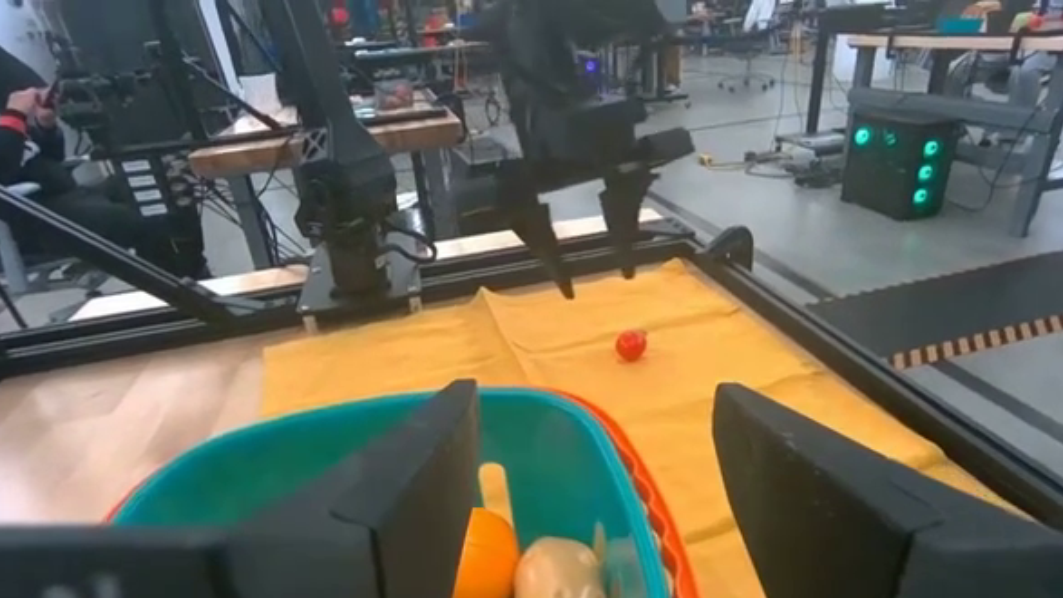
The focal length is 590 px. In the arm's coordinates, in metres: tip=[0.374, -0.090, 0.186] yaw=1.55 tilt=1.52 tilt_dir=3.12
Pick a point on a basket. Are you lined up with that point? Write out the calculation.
Basket: pixel (544, 435)
Going straight down, the gripper lands: below the image
Offset right in the image ≈ -0.017 m
Offset up in the image ≈ 0.156 m
Image right, in the arm's axes = (cos(yaw), sin(yaw)) = (cos(1.55), sin(1.55)) = (0.021, 1.000)
Image up, in the arm's axes = (-sin(yaw), cos(yaw)) = (-1.000, 0.021)
Move = offset right * image right + offset up * image up = -0.017 * (0.021, 1.000) + 0.156 * (-1.000, 0.021) = (-0.156, -0.014) m
New position = tip + move = (0.374, -0.090) + (-0.156, -0.014) = (0.218, -0.104) m
Length of the move = sqrt((-0.156)^2 + (-0.014)^2) = 0.157 m
Lined up (within 0.02 m)? 0.157 >= 0.02, so no
